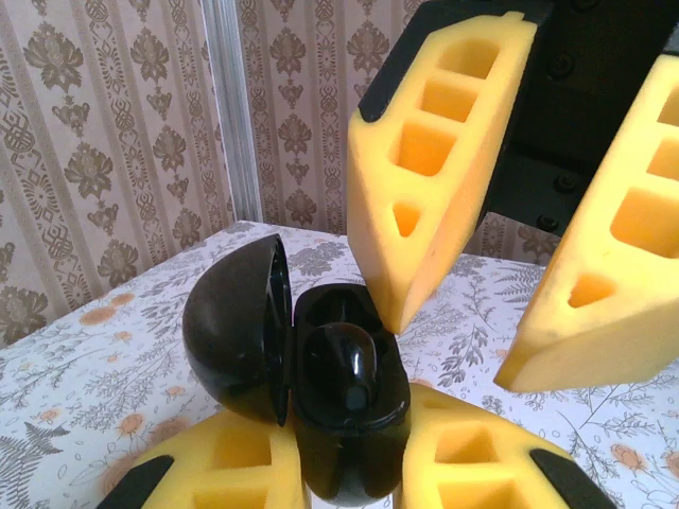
<question>Estimate the camera's range to the spot at pixel (196, 262). (in mm) Reply in plain English.</question>
<answer>Along the camera's viewing axis, the spot at pixel (196, 262) is 645 mm out.</answer>
<question>Is the spot at pixel (112, 416) in excess of 200 mm from the lens?</question>
<answer>yes</answer>
<question>Does the spot at pixel (386, 456) lie beyond 30 mm of the camera?</question>
<answer>yes</answer>
<question>Tell me how far it is between the spot at pixel (196, 262) and the spot at pixel (104, 221). (in mm) Reply in plain English.</question>
<answer>As the crow flies, the spot at pixel (196, 262) to the spot at pixel (104, 221) is 140 mm.</answer>
<question>Nearer to camera: the spot at pixel (104, 221), or the spot at pixel (398, 57)? Reply in plain English.</question>
<answer>When the spot at pixel (104, 221) and the spot at pixel (398, 57) are compared by distance to the camera, the closer is the spot at pixel (398, 57).</answer>
<question>Estimate how far from the lens the spot at pixel (51, 451) is. (in mm) Reply in plain English.</question>
<answer>The z-distance from the camera to the spot at pixel (51, 451) is 334 mm.</answer>
